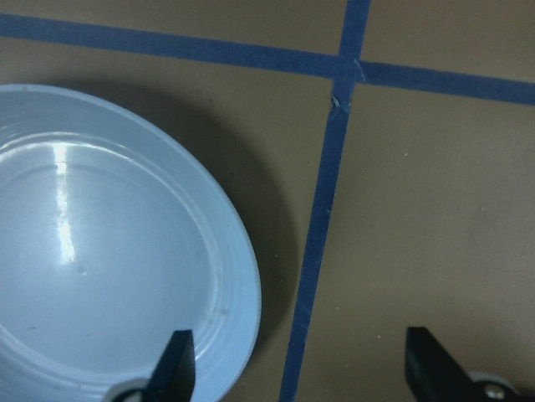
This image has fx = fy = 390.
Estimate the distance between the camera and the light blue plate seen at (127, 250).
Its depth is about 8.2 in.
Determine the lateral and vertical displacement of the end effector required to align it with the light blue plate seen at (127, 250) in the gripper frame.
Jog 3.4 in to the left and 1.0 in up.
